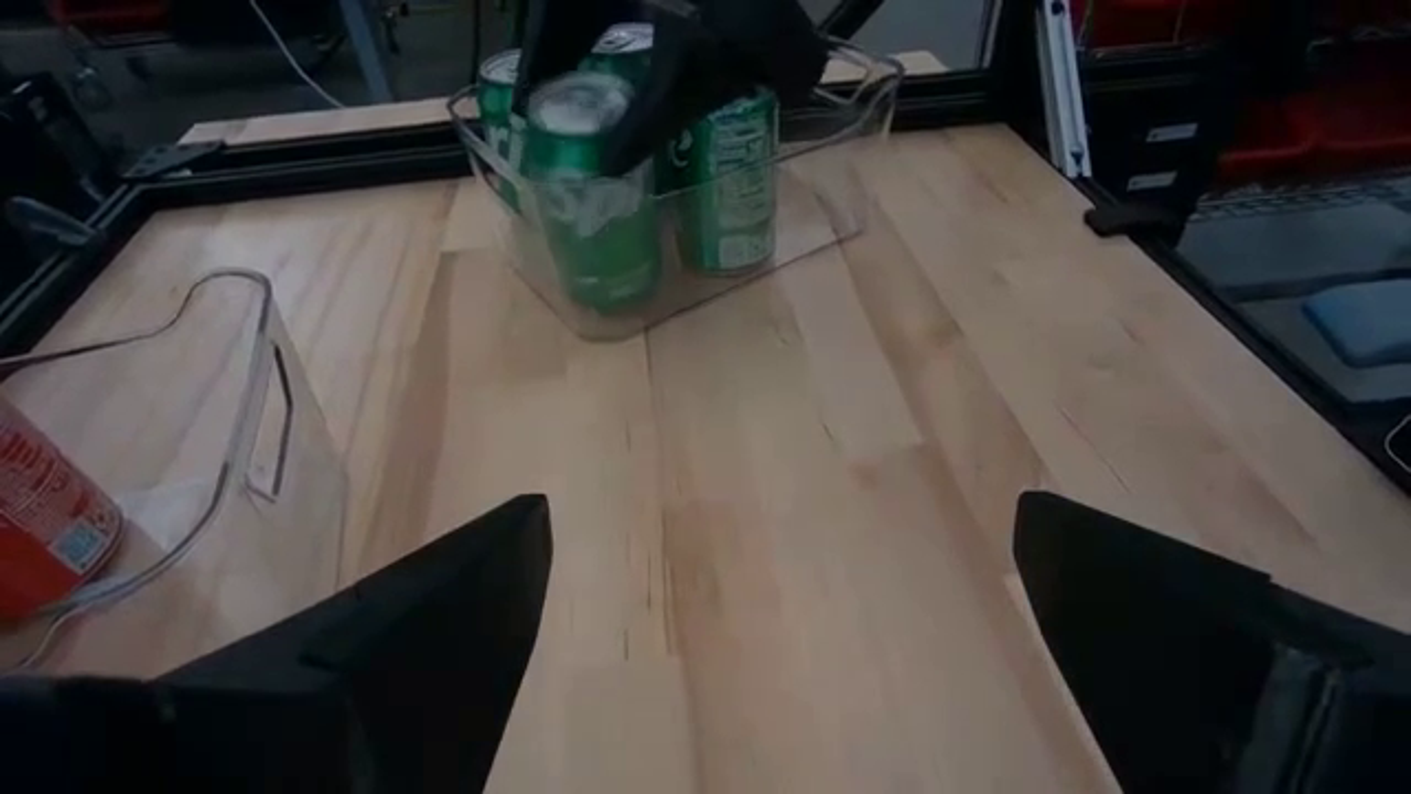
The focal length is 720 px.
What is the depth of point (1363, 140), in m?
1.61
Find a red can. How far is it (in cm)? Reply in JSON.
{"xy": [60, 519], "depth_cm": 29.4}
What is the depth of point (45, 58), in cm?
278.2
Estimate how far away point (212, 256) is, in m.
0.52
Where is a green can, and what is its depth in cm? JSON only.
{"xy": [596, 208], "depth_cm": 35.6}
